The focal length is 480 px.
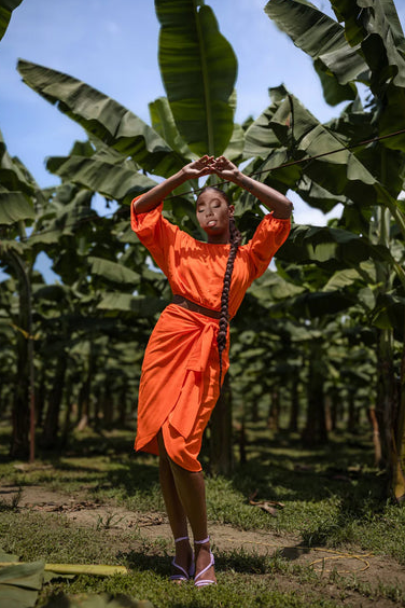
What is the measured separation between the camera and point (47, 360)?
18.6 m

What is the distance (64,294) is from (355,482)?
744 centimetres

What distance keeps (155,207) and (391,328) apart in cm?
470

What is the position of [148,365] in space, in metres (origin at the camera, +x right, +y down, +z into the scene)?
(-0.34, 0.38, 2.96)

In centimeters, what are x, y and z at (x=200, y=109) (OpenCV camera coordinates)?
(-2, -228, 567)

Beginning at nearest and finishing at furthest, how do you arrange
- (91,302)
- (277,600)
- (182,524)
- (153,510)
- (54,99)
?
(277,600), (182,524), (153,510), (54,99), (91,302)

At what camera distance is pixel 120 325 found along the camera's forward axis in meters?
12.4

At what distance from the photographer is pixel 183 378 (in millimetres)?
2864

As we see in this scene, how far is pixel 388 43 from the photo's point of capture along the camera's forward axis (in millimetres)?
4359

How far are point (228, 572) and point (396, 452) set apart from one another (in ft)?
9.26

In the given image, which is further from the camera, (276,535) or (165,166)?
(165,166)

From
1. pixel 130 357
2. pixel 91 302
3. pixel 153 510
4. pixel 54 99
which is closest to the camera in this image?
pixel 153 510

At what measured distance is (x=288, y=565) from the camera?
3.18m

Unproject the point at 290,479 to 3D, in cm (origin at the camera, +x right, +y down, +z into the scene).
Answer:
(134, 267, 733)

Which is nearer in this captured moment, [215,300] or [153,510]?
[215,300]

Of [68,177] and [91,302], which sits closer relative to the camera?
[68,177]

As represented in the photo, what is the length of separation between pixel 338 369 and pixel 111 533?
2109cm

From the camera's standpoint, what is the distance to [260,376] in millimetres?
23590

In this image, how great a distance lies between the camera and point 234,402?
49.8 metres

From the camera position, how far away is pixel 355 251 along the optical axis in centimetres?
584

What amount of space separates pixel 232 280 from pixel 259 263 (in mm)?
295

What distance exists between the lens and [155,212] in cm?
317

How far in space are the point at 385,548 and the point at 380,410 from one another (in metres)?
4.19
